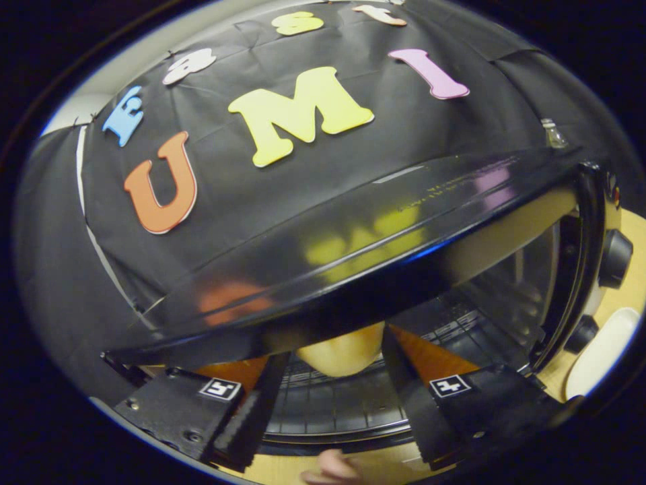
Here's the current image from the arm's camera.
| d(the round golden bread bun located at <341, 350>, the spot at pixel <157, 201>) | 697 millimeters |
| depth order the spot at pixel <307, 188> vs the round golden bread bun located at <341, 350> - farther | the spot at pixel <307, 188> |
| range to the spot at pixel <278, 204> | 535 millimeters |
| d(the spot at pixel <264, 104>, the spot at pixel <175, 286>) | 687 millimeters |
